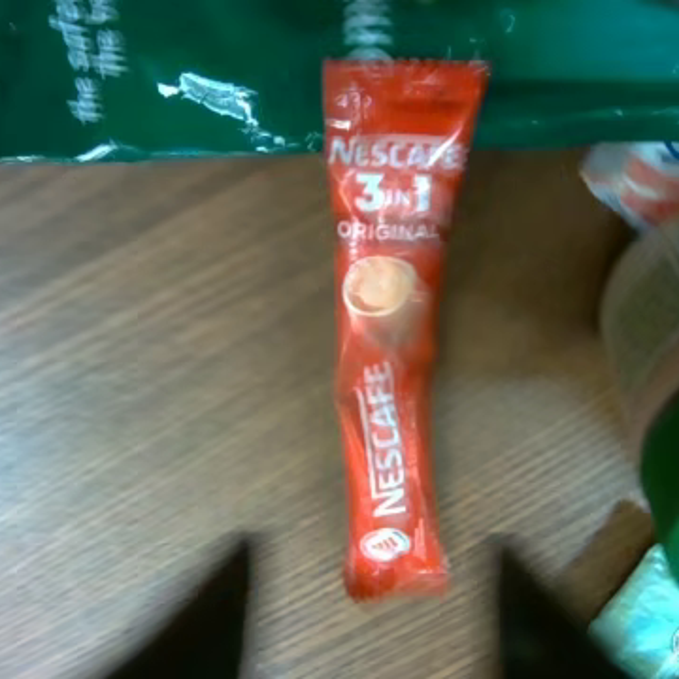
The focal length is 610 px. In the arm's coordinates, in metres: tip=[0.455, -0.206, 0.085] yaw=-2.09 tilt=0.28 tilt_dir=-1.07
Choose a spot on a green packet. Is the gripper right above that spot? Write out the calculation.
Green packet: at (74, 82)
Going straight down, the gripper lands at: (330, 397)
Offset right in the image ≈ -0.062 m
Offset up in the image ≈ 0.084 m
Image right, in the arm's axes = (cos(yaw), sin(yaw)) = (cos(-2.09), sin(-2.09)) = (-0.496, -0.868)
Image up, in the arm's axes = (-sin(yaw), cos(yaw)) = (0.868, -0.496)
Move = offset right × image right + offset up × image up = -0.062 × (-0.496, -0.868) + 0.084 × (0.868, -0.496) = (0.104, 0.012) m
Target = tip + move = (0.455, -0.206) + (0.104, 0.012) = (0.559, -0.194) m
Length of the move = √(0.104² + 0.012²) = 0.105 m
Lined up (within 0.02 m)? 0.105 ≥ 0.02, so no
